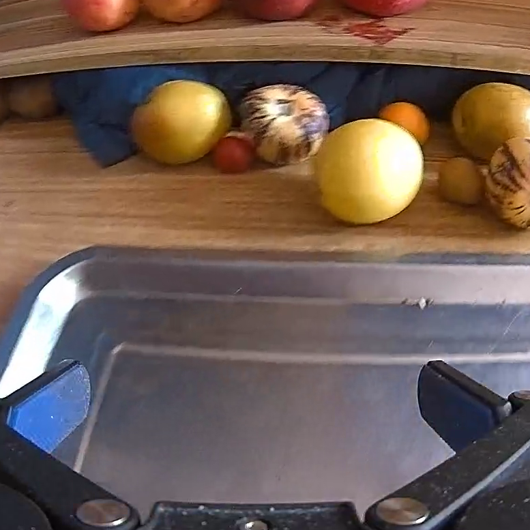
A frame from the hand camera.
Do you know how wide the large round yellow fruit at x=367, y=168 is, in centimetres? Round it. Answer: 6 cm
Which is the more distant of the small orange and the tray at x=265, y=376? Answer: the small orange
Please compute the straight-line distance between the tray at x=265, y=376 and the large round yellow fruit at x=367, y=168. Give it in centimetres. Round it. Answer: 11 cm
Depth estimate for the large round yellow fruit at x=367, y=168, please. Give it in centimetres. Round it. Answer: 25 cm
